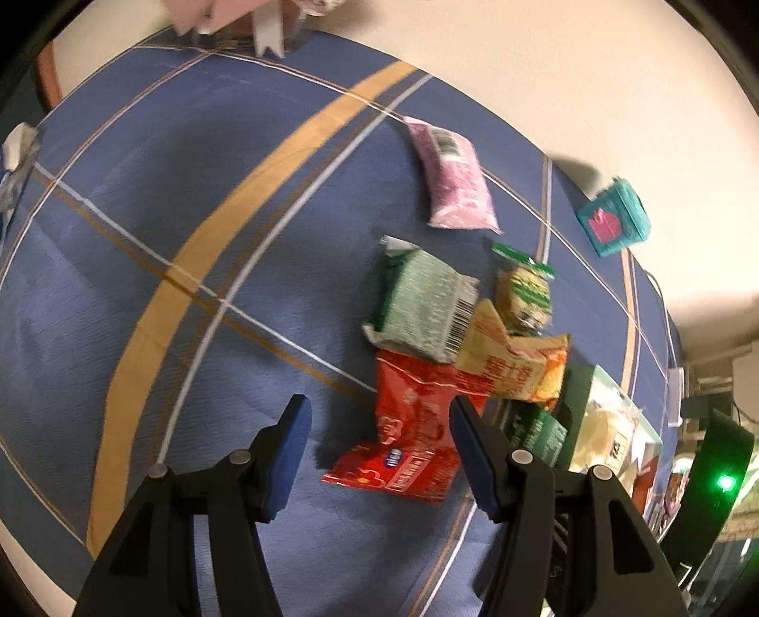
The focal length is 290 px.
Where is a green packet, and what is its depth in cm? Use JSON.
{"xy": [425, 307], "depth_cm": 16.1}
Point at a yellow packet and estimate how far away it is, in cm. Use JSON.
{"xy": [525, 367], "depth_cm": 15.8}
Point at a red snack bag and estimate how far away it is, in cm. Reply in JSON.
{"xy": [415, 457], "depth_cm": 13.0}
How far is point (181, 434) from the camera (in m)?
0.12
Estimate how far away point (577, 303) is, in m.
0.25
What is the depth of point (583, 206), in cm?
28.8
